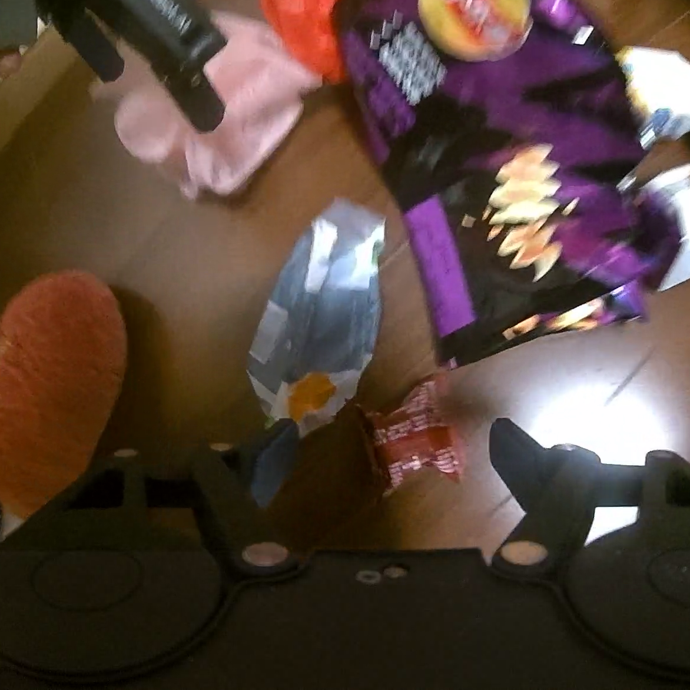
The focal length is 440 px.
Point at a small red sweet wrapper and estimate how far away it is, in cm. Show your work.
Pixel: (414, 438)
Edges: (376, 451), (451, 427)
Span in pixels = √((451 − 376)² + (451 − 427)²) = 79 px
True span ≈ 4.5 cm
Depth = focal length × true span ÷ span in pixels = 440 × 4.5 ÷ 79 = 25.1 cm
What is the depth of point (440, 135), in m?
0.22
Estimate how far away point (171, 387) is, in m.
0.27
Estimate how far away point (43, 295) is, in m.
0.21
